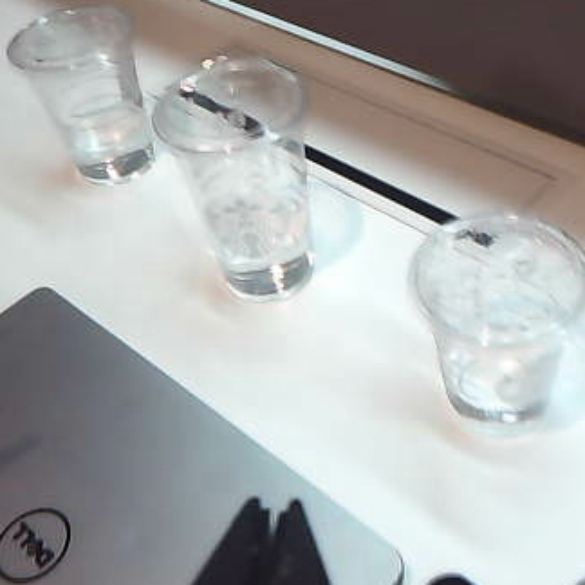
Which border of the frame, right or left, lies nearest the smallest cup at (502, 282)?
right
To find the silver laptop in a copy of this photo flipped top-to-bottom, should you look on the left or right?
left
Is the strip of image to the left of the silver laptop wider than the strip to its right?
no
To slip past the smallest cup without contact, should the gripper travel along the left or right part of the frame?
left
